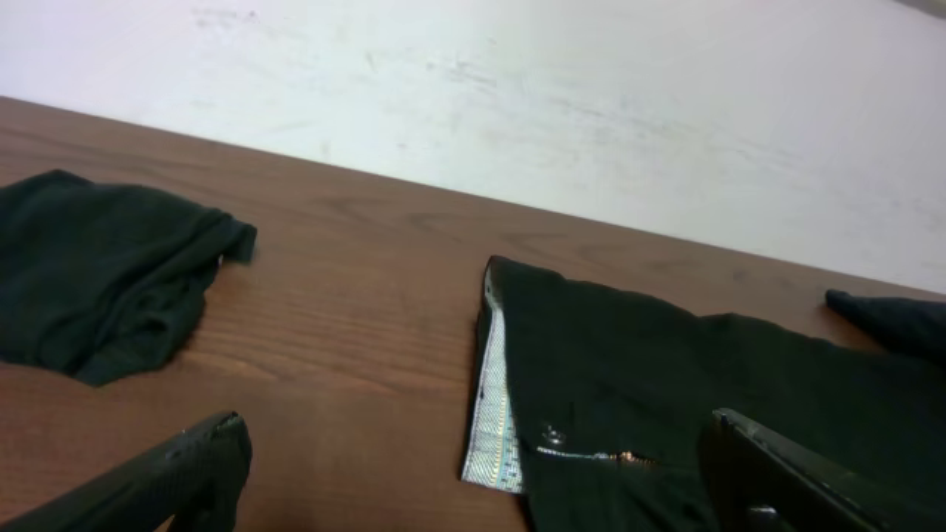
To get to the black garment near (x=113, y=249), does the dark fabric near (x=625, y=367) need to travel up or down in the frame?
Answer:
up
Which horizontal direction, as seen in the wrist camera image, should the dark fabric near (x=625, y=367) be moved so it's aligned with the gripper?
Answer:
left
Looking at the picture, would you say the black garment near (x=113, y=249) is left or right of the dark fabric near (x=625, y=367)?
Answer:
left
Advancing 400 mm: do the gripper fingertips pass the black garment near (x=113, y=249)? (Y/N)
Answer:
Y
